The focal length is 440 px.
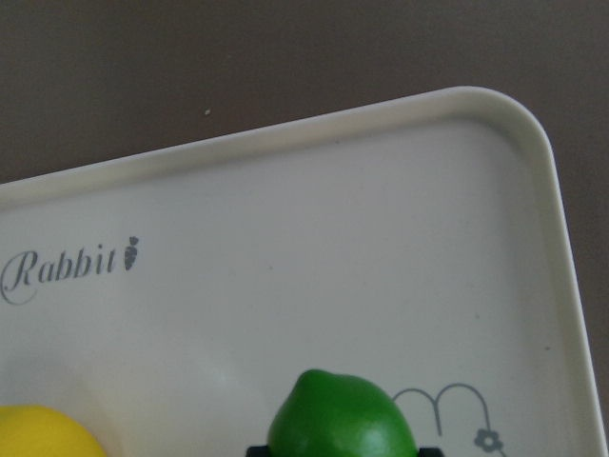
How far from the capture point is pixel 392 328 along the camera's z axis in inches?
7.58

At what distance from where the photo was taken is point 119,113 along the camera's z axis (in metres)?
0.229

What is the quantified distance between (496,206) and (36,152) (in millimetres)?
235

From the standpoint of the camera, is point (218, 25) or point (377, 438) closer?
point (377, 438)

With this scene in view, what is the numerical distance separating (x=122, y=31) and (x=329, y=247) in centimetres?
15.7

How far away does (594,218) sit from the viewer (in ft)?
0.582

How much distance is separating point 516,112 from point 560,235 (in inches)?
2.08

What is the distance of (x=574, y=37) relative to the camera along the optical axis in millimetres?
182

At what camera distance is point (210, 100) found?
0.218m

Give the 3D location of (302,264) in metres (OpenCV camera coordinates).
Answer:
(-0.002, 0.017, 0.203)

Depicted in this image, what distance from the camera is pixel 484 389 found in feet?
0.601

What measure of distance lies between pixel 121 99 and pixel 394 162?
0.144 m

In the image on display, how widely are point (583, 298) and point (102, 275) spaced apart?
0.728 feet

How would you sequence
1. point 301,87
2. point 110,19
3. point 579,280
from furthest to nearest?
point 110,19 → point 301,87 → point 579,280

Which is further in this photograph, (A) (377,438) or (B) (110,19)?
(B) (110,19)

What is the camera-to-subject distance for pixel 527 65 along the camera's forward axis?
18.6 centimetres

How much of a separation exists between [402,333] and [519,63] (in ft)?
0.413

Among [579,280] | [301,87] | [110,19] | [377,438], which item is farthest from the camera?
[110,19]

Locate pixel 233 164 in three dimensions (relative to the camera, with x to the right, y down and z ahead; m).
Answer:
(-0.035, -0.030, 0.212)

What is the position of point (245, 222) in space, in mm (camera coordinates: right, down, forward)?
(-28, -2, 210)

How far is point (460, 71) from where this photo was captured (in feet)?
0.628

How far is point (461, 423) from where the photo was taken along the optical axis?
185 mm

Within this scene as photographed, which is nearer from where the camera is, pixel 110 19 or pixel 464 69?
pixel 464 69
